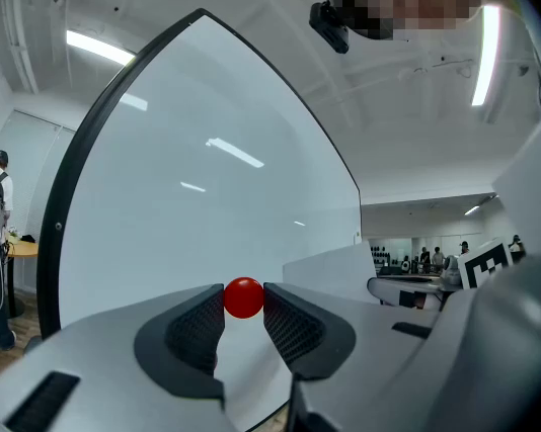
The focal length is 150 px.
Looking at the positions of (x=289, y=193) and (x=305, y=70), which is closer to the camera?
(x=289, y=193)

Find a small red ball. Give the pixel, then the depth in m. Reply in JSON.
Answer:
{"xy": [243, 297], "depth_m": 0.099}

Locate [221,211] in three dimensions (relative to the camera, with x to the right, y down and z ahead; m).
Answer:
(-0.056, -0.004, 0.169)

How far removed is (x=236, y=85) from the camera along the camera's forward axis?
0.647ft

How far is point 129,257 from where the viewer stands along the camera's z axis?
94mm

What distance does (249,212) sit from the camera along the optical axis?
203 millimetres

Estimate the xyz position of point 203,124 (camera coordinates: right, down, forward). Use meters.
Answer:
(-0.078, -0.110, 0.153)

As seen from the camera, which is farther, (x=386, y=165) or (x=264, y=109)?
(x=386, y=165)

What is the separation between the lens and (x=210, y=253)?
0.508 feet

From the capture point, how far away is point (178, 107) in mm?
129

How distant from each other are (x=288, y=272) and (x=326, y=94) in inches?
109.12

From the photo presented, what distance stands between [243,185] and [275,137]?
132 mm

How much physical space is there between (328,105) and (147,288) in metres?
2.990

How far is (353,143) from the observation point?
8.481 ft

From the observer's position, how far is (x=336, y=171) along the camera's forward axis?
56.5 cm

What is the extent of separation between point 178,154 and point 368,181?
359.8cm

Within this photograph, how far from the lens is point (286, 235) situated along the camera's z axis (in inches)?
10.46

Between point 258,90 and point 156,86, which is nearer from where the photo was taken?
point 156,86
